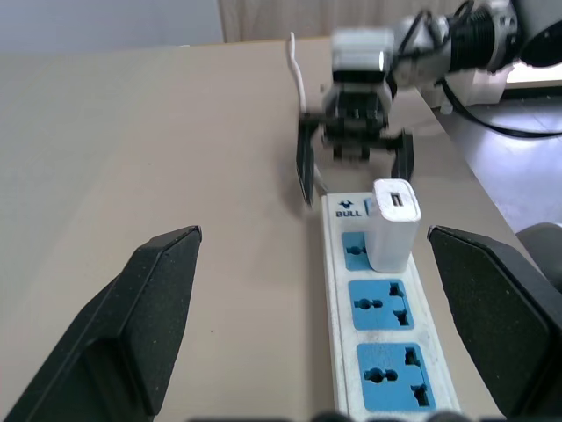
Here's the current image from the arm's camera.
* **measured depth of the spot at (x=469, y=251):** 3.3 inches
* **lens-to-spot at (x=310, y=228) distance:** 11.2 inches
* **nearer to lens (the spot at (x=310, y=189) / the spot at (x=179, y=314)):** the spot at (x=179, y=314)
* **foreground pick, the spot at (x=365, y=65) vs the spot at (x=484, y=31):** the spot at (x=365, y=65)
